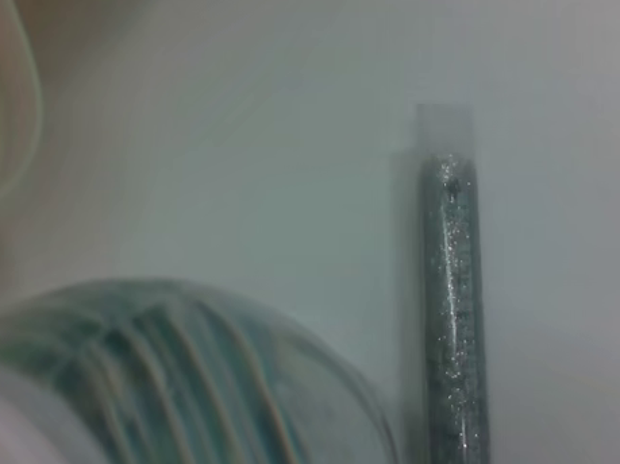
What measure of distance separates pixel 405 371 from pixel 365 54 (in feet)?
0.28

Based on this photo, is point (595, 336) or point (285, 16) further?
point (285, 16)

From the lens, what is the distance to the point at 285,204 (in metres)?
0.22

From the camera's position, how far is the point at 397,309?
8.19 inches

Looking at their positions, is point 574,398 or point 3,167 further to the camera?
point 3,167

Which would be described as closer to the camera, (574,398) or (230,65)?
(574,398)

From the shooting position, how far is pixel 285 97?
0.737ft

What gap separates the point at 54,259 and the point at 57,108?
0.145ft

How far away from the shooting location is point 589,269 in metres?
0.20

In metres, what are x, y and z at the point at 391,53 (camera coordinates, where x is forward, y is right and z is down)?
(0.224, 0.022, -0.049)

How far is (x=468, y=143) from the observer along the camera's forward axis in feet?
0.71

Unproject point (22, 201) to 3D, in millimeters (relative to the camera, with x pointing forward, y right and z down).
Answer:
(228, -81, -9)

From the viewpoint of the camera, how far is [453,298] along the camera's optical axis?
0.678 feet

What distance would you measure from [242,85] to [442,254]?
0.07 meters

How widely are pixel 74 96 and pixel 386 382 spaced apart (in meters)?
0.12

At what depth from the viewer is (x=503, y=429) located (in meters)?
0.20

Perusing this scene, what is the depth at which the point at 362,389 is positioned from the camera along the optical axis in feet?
0.67

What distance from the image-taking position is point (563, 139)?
0.21m

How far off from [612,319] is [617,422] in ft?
0.08

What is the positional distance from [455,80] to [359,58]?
0.03m

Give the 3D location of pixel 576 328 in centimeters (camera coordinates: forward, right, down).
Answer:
(20.2, 6.3, 2.3)
